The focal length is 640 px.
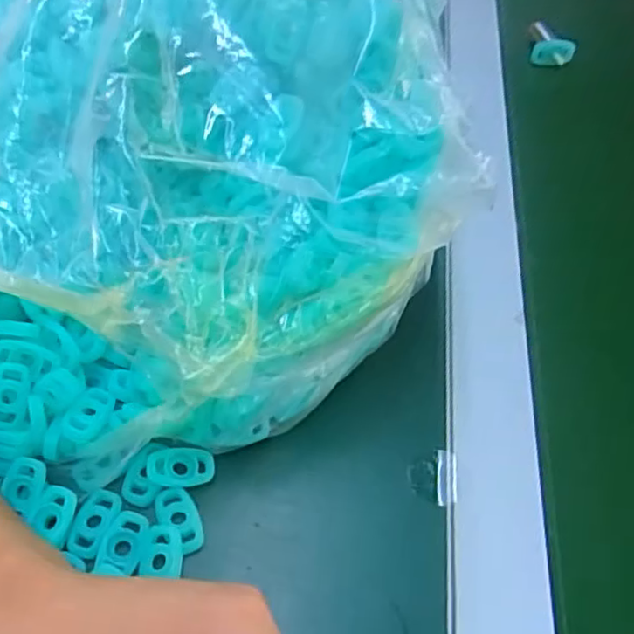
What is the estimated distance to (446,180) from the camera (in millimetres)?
270

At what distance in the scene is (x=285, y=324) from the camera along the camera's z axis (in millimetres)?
269

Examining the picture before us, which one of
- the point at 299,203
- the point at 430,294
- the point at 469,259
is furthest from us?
the point at 469,259

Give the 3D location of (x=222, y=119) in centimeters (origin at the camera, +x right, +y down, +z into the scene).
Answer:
(-4.3, -8.8, 29.3)

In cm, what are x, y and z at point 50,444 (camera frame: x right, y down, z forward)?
(-12.5, 5.9, 28.6)

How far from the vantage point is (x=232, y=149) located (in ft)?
0.955

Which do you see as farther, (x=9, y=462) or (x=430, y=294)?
(x=430, y=294)

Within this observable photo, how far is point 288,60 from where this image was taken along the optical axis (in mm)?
346

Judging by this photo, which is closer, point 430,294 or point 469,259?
point 430,294

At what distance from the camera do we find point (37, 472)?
10.98 inches

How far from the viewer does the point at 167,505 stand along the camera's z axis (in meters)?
0.285

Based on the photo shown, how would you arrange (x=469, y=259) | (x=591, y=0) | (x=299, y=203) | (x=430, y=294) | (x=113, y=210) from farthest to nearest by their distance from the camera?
(x=591, y=0)
(x=469, y=259)
(x=430, y=294)
(x=299, y=203)
(x=113, y=210)

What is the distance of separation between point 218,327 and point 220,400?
0.122 ft

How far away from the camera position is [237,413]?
285mm

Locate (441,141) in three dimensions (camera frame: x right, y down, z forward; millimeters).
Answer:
(57, -81, 314)

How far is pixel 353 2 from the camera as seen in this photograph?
1.104 feet

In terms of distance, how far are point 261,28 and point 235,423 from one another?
0.683ft

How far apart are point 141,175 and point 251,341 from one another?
0.260 ft

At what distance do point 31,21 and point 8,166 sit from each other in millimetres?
138

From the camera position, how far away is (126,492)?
28.9cm

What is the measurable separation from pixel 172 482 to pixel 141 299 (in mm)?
96

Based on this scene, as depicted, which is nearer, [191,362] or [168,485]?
[191,362]
